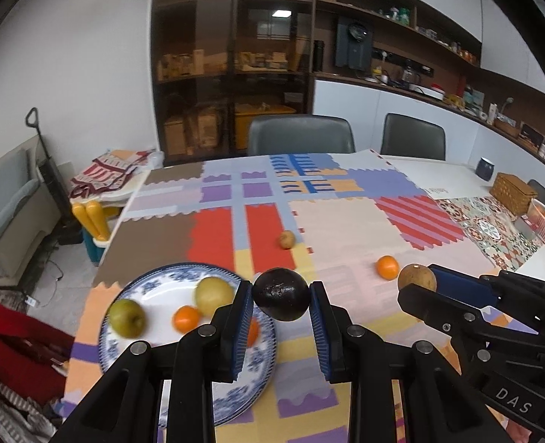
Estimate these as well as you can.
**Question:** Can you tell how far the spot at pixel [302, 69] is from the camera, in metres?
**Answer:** About 1.040 metres.

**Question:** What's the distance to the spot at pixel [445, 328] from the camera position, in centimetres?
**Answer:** Approximately 8.7 centimetres.

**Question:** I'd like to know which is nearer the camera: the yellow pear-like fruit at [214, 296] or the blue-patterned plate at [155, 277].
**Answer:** The yellow pear-like fruit is the nearer one.

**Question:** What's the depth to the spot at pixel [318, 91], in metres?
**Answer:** About 1.016 metres.

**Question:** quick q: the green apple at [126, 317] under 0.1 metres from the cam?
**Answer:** no

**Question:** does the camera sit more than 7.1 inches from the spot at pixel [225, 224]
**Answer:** yes

